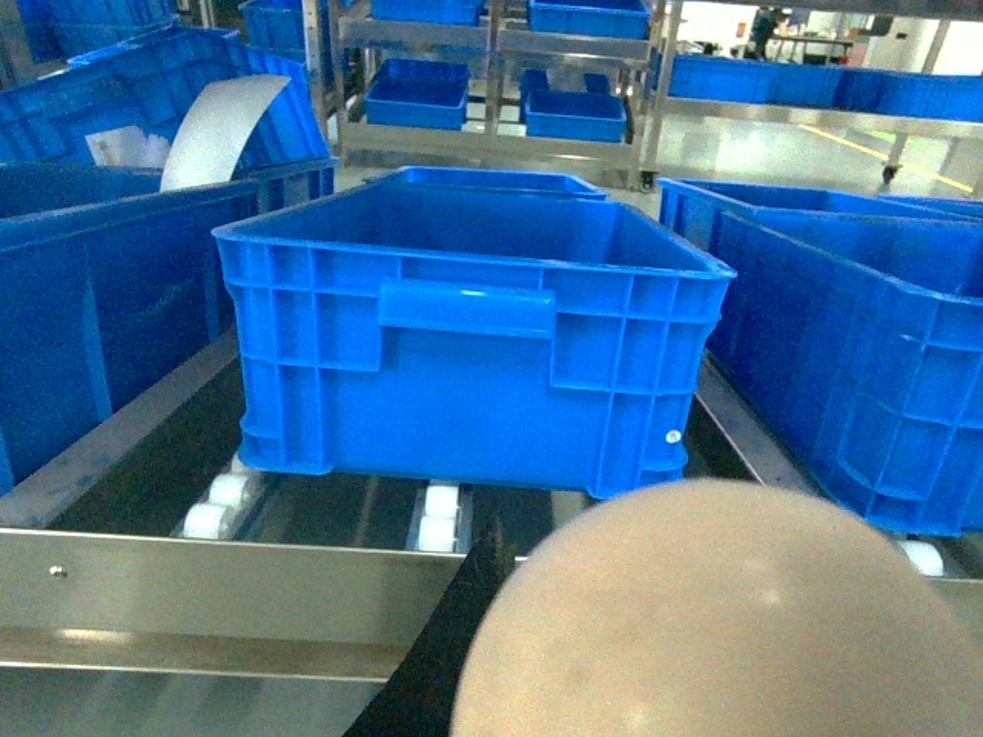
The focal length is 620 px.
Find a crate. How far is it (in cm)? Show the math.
Position in the image: (432, 337)
Opposite edges: (236, 319), (700, 355)
Apparent span = sqrt((700 - 236)^2 + (355 - 319)^2) = 465 px
Physical span ≈ 29.0 cm
Distance = focal length * physical span / apparent span = 620 * 29.0 / 465 = 38.7 cm
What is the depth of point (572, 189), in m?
0.988
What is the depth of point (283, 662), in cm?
36.0
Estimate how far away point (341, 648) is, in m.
0.358
